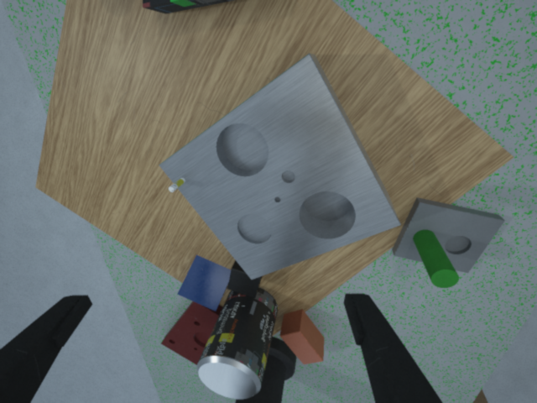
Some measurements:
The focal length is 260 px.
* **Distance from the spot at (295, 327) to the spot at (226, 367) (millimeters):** 107
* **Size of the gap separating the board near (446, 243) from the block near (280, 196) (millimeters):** 27
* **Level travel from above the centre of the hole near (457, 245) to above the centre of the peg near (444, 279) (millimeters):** 32
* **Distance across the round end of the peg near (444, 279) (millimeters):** 20
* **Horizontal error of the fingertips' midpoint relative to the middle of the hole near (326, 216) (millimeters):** 55
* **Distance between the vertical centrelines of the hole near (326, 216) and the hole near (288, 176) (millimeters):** 47
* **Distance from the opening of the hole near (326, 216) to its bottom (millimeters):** 31
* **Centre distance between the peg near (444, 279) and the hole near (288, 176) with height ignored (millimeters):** 153
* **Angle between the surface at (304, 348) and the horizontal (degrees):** 0
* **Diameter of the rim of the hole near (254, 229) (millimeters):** 33
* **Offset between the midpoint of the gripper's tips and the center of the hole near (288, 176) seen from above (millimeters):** 8
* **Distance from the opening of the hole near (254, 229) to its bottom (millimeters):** 4
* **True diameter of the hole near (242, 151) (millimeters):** 44
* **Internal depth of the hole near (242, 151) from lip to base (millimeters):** 14
